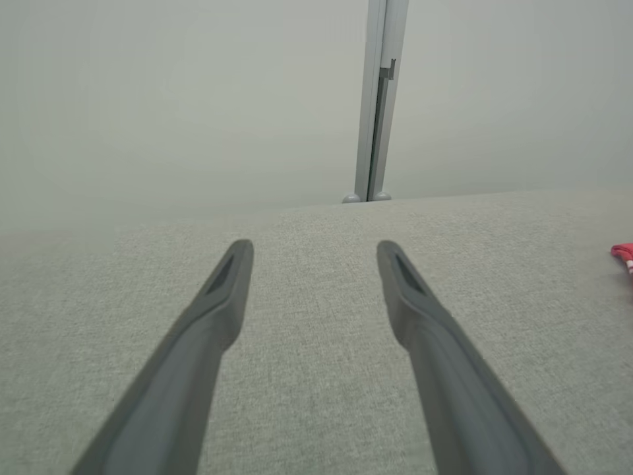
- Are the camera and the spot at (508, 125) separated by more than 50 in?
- No
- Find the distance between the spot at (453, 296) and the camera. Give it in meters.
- 0.234 m
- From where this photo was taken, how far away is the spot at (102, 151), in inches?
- 22.6 in
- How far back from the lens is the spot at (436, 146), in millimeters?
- 667 mm
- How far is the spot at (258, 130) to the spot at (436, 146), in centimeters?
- 36.6 cm
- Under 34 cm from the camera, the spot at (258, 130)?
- No
